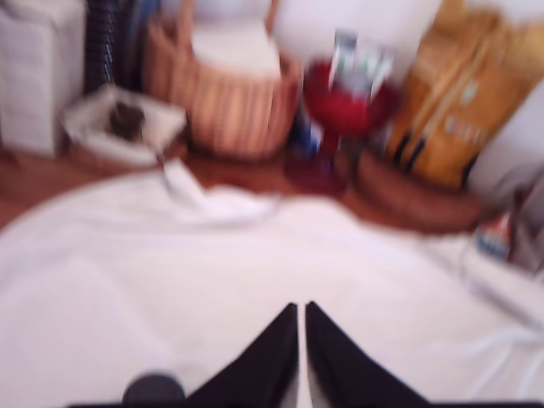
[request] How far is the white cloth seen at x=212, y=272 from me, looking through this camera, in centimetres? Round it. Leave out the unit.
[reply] 41
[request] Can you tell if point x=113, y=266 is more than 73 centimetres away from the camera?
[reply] No.
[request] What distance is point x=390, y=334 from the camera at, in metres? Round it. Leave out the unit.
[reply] 0.40
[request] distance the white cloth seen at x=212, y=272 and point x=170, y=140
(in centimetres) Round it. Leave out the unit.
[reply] 17
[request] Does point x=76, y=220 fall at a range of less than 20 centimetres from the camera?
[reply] No.
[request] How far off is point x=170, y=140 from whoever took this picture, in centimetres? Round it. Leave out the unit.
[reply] 50
